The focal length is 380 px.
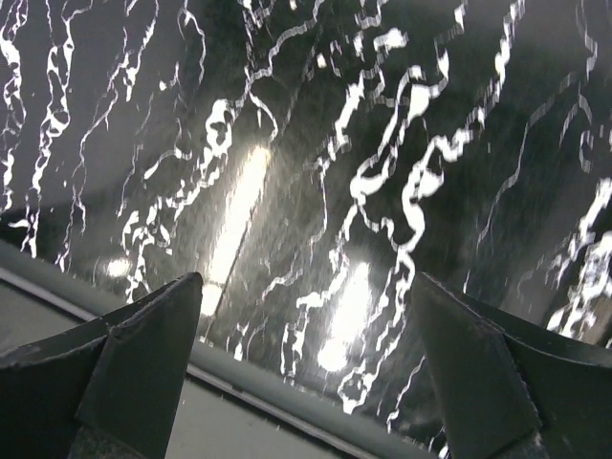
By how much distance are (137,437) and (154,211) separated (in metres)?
0.264

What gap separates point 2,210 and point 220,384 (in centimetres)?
27.4

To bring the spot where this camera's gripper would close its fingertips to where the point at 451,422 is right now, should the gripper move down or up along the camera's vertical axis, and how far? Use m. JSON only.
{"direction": "down", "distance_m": 0.037}

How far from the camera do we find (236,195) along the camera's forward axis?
31.4 cm

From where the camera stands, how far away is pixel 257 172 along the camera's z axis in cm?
30.8

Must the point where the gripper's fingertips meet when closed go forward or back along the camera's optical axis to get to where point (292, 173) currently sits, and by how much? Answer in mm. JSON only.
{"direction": "forward", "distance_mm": 153}

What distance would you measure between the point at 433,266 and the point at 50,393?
265 millimetres

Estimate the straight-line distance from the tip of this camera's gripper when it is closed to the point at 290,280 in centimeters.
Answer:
16.6

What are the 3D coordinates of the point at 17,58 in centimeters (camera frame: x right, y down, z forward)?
(-26.8, -16.0, 34.0)

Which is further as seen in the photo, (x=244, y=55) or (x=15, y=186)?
(x=15, y=186)

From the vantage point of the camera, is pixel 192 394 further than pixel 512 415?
Yes

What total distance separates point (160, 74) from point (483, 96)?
25.8 cm

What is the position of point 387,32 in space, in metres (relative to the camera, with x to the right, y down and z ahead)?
(0.058, -0.149, 0.275)

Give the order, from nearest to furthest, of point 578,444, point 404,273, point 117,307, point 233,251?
point 578,444 < point 404,273 < point 233,251 < point 117,307

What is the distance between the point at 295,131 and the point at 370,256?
116 millimetres

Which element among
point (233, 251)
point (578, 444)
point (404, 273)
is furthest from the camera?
point (233, 251)

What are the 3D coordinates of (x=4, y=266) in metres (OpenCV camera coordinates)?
(-0.307, 0.033, 0.372)

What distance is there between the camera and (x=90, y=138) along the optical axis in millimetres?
335

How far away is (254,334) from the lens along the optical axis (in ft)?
1.070

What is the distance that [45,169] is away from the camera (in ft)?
1.144

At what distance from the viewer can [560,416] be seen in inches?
2.47

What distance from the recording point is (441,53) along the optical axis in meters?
0.269

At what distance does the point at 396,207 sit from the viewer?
0.289m

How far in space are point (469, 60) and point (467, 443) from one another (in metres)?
0.256

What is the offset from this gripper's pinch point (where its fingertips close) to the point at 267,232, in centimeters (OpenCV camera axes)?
(-3.4, -2.0, 16.3)

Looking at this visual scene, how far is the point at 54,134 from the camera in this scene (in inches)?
13.46
